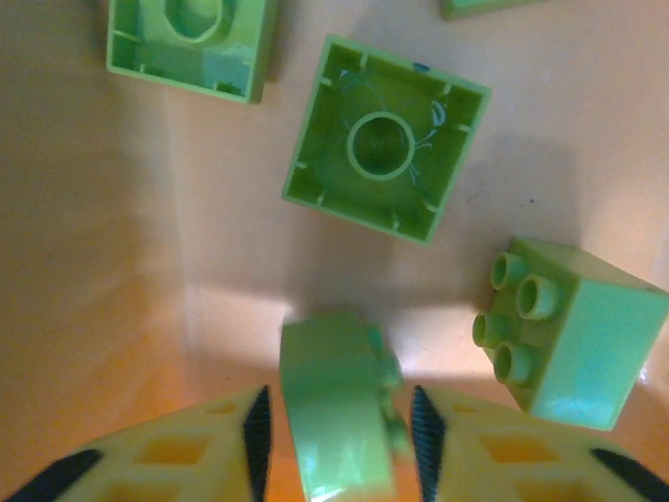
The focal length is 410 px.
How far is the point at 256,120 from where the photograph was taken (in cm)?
10.2

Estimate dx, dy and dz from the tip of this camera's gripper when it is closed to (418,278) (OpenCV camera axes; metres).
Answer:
(0.021, -0.028, 0.018)

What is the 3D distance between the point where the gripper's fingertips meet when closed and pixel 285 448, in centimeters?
4.8

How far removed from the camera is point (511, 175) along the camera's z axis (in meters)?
0.101

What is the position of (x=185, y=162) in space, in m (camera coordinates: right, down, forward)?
(-0.039, -0.024, 0.106)

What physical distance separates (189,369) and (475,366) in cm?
8.4

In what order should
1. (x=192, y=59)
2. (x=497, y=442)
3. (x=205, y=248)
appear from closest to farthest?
(x=497, y=442) < (x=192, y=59) < (x=205, y=248)

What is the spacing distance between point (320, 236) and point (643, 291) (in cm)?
7.1

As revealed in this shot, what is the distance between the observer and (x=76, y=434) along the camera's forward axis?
8.3cm

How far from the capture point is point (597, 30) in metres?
0.091

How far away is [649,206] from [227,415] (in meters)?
0.111

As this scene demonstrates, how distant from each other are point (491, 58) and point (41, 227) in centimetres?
10.1

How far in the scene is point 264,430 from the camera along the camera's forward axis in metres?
0.088

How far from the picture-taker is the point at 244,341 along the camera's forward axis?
0.393 ft

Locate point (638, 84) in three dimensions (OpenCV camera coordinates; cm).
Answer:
(7.0, -4.0, 9.4)

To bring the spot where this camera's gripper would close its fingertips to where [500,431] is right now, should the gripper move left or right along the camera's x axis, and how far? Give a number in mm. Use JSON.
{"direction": "right", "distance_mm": 27}

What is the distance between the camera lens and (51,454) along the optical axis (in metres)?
0.077

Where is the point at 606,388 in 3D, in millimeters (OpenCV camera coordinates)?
(55, 27, 82)

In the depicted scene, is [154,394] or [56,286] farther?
[154,394]

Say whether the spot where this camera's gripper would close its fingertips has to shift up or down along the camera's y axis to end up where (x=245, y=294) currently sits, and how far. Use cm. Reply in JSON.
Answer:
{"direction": "up", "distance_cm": 2.4}

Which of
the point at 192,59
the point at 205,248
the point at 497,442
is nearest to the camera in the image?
the point at 497,442

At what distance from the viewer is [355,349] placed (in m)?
0.093

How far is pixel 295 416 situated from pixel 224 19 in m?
0.083

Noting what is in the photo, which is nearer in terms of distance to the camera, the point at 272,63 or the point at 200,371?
the point at 272,63

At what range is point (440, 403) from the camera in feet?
0.259

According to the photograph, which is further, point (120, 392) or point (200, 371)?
point (200, 371)

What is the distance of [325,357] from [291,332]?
0.77 inches
